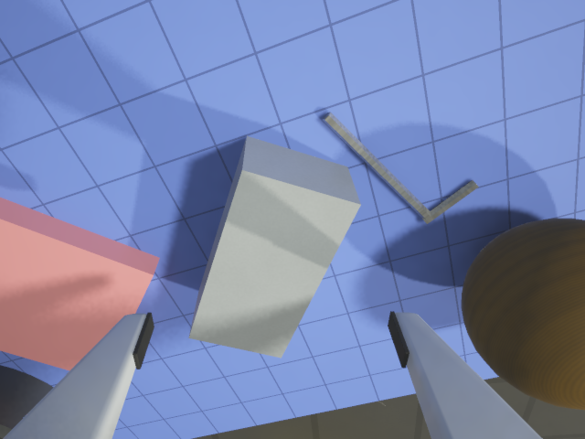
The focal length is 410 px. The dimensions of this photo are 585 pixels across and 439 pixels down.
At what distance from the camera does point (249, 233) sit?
0.385 feet

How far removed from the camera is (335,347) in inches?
7.13

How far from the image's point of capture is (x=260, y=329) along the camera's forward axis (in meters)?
0.139

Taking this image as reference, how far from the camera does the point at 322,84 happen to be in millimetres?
119

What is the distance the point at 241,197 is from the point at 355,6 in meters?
0.058

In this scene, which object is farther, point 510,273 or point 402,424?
point 402,424

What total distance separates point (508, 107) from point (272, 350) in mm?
108

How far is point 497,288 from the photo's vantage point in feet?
0.397

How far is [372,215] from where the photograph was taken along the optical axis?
0.144 meters

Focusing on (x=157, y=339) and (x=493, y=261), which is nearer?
(x=493, y=261)

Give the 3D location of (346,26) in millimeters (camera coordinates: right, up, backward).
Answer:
(14, 52, -111)

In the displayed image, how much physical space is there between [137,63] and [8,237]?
0.239ft

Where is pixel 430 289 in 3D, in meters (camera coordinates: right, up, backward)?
(0.054, -0.027, -0.164)

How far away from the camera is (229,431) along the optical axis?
0.215 m

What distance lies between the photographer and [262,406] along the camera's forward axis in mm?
204

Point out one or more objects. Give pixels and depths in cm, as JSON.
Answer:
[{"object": "ball", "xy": [567, 313], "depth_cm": 10.8}, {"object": "hex key", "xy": [391, 178], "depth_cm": 13.3}, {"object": "block", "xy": [272, 247], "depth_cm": 12.0}, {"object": "tile", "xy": [32, 280], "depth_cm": 14.1}]

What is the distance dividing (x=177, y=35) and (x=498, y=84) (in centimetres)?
9.1
